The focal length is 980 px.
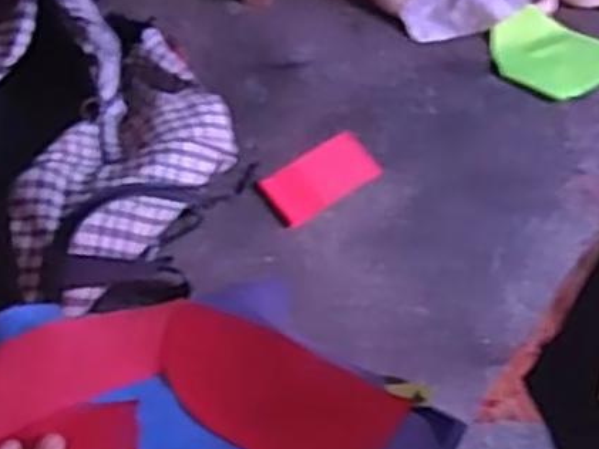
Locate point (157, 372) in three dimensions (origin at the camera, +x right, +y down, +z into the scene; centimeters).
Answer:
(-8.8, 9.2, 59.7)

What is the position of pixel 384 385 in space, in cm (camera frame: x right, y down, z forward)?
(5.5, 10.5, 63.7)

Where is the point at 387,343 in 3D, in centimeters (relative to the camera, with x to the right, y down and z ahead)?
(8.7, 11.7, 96.9)

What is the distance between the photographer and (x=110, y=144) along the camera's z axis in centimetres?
95.6

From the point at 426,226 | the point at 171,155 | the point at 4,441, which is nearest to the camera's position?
the point at 4,441

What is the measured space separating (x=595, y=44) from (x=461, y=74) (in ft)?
0.545

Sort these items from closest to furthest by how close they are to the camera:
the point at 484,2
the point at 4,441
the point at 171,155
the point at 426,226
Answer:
1. the point at 4,441
2. the point at 171,155
3. the point at 426,226
4. the point at 484,2

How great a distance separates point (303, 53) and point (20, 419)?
64.8cm

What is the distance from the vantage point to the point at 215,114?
3.273 ft

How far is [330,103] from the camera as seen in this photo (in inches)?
42.91

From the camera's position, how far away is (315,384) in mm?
600

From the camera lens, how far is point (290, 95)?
108.7 centimetres

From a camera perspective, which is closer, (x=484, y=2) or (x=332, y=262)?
(x=332, y=262)

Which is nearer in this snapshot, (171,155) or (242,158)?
(171,155)

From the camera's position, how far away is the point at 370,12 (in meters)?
1.151

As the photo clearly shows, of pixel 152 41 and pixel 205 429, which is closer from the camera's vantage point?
pixel 205 429

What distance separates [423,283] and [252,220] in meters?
0.184

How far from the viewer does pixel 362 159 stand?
105.0cm

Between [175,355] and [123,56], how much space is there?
0.490 metres

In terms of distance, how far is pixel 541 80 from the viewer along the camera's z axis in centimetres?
111.3

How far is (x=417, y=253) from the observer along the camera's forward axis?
101.3cm

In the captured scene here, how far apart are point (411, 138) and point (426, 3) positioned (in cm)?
16.7

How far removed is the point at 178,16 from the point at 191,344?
0.609 meters
